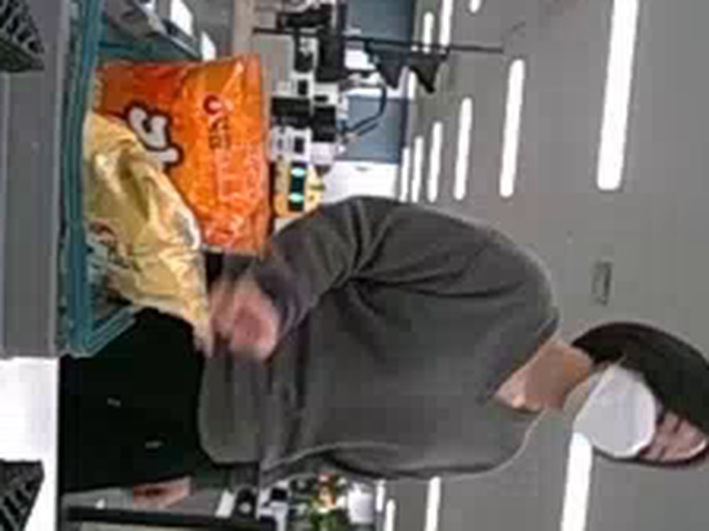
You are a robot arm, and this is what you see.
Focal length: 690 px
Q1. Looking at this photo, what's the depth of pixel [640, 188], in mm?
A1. 3871 millimeters.

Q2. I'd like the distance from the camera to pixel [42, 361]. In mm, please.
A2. 664 millimeters.

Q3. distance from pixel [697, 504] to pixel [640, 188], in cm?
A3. 166.2 centimeters.

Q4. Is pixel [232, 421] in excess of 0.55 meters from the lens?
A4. Yes.

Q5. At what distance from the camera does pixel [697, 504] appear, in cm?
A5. 307.6 centimeters.

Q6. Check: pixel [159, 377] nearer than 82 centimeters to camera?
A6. No.

